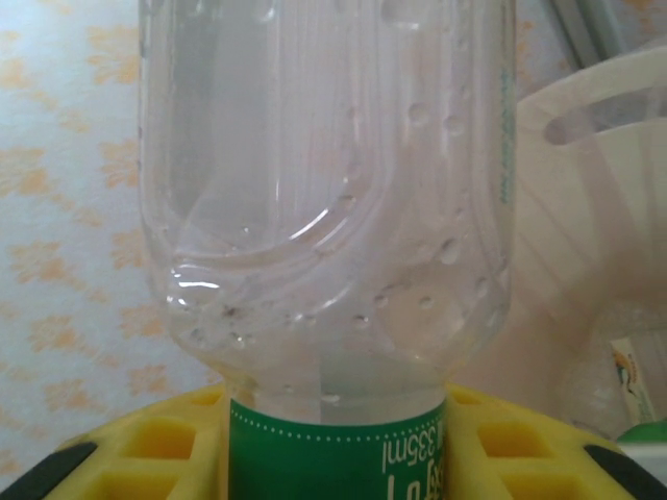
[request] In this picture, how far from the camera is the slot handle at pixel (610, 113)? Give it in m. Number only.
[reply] 0.301
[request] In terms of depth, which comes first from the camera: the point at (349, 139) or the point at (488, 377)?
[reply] point at (349, 139)
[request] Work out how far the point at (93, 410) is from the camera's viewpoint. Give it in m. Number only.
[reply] 0.514
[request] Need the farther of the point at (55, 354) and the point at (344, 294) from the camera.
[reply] point at (55, 354)
